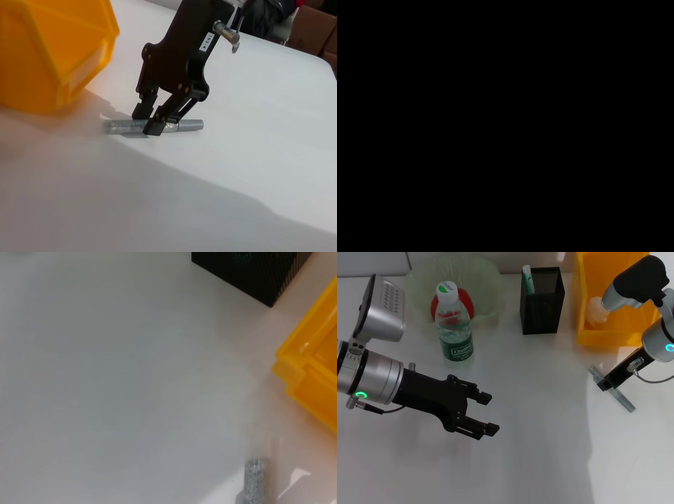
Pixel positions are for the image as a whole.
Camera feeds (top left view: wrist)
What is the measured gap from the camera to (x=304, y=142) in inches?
18.07

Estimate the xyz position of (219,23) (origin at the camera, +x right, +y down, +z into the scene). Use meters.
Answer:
(0.041, -0.083, 0.301)

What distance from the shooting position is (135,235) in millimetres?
292

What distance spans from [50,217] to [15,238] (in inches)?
1.12

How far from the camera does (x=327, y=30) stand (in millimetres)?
2320

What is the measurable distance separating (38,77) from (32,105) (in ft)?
0.12

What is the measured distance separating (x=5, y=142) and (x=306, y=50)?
2.35 meters

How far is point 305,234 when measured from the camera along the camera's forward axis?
33.9cm

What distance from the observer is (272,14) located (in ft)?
5.59

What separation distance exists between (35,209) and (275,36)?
1755 mm

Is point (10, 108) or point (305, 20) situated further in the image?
point (305, 20)

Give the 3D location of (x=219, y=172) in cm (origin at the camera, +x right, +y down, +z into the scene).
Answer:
(5.2, 4.7, 37.5)

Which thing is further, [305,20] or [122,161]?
[305,20]

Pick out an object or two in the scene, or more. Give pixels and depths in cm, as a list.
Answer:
- slim grey metallic art knife (127,126): 38.4 cm

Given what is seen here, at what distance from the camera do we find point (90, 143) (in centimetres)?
35.9

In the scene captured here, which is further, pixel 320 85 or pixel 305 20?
pixel 305 20

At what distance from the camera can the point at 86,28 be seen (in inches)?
16.65

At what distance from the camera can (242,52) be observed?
0.63m
